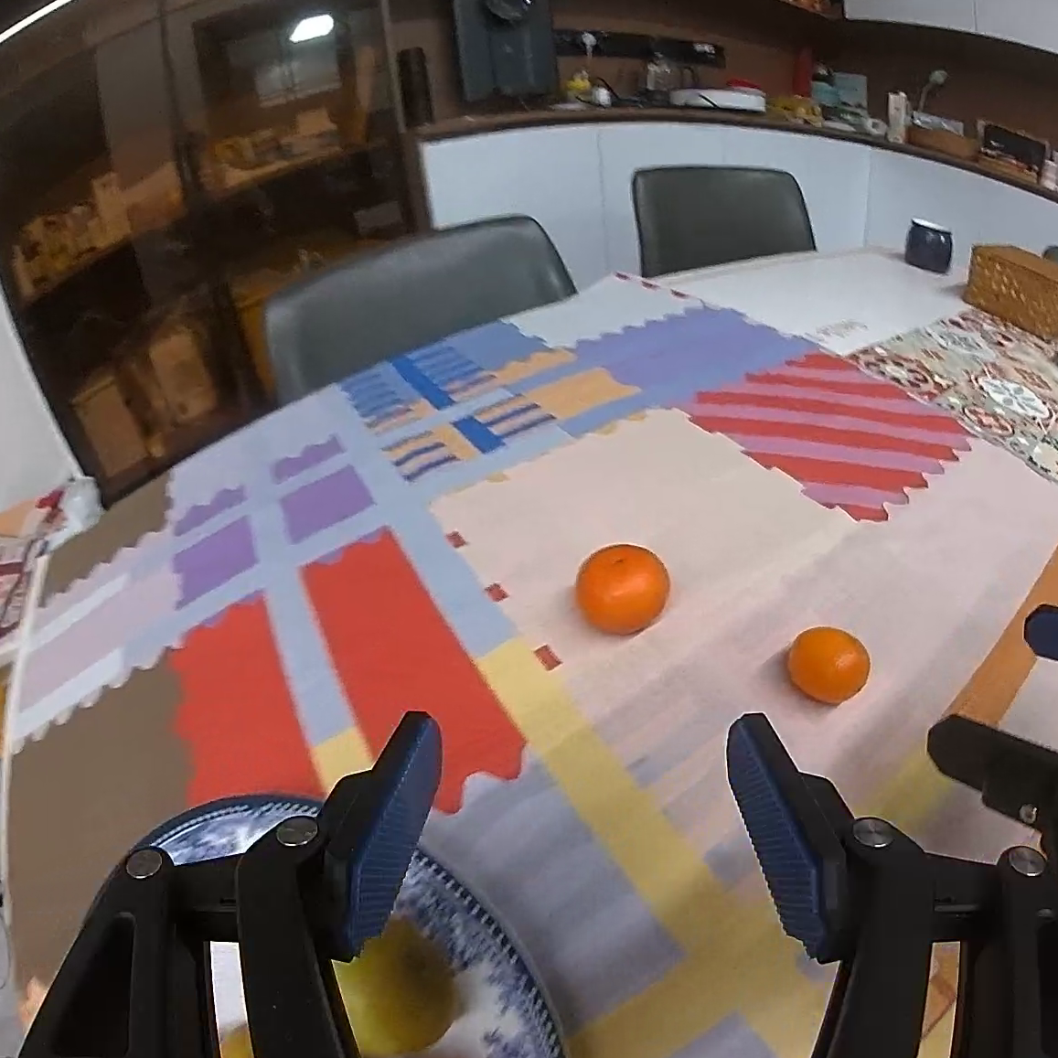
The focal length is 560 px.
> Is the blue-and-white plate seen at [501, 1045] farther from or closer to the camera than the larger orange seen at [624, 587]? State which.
closer
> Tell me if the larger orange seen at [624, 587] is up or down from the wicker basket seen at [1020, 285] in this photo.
down
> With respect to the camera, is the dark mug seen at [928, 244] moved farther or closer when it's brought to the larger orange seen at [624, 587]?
closer
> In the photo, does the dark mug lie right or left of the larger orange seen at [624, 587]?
right
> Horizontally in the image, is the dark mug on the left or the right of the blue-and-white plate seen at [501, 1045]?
right
